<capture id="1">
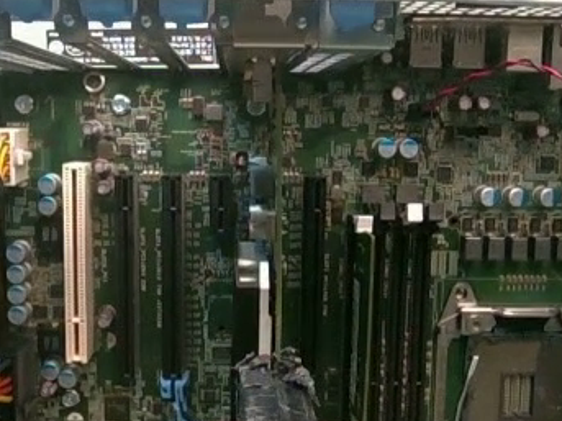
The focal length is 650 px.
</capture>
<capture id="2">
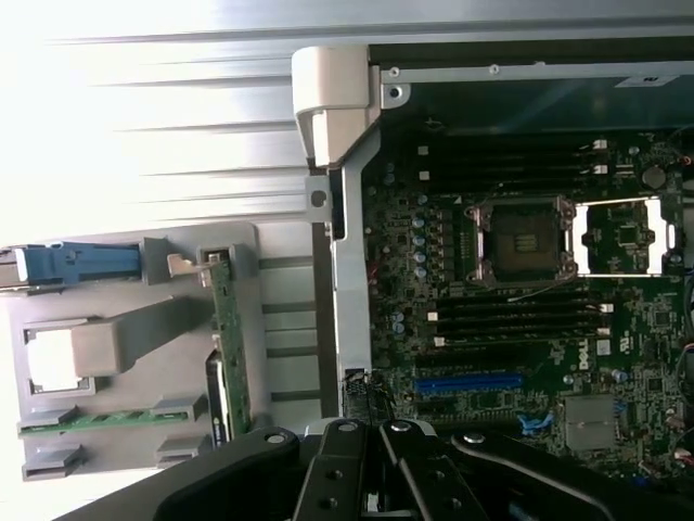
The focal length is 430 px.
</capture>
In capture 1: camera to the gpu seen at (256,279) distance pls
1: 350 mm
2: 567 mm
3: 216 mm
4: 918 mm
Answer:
3
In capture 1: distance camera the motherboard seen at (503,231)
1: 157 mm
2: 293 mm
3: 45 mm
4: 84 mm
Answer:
2
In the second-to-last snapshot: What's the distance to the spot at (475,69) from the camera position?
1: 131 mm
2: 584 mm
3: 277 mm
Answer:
3
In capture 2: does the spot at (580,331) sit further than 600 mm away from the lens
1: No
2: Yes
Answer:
1
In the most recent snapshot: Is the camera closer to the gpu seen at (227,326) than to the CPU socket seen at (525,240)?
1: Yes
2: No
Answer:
1
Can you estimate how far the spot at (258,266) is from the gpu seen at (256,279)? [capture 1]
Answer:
5 mm
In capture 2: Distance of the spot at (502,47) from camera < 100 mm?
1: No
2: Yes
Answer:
1
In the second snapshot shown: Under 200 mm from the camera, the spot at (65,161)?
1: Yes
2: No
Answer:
2
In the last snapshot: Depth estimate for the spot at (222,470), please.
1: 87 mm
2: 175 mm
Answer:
1
